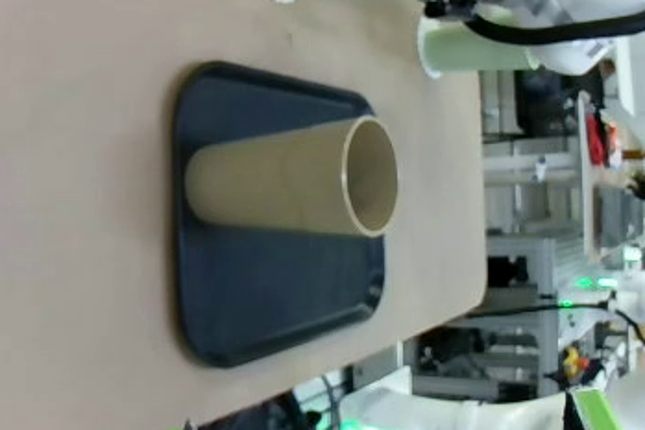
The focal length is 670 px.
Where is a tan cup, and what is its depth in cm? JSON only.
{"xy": [324, 178], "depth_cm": 45.4}
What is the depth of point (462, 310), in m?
1.071
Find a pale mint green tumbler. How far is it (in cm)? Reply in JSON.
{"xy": [448, 47], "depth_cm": 94.0}
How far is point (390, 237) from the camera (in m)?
0.848
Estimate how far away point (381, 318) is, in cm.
82.6
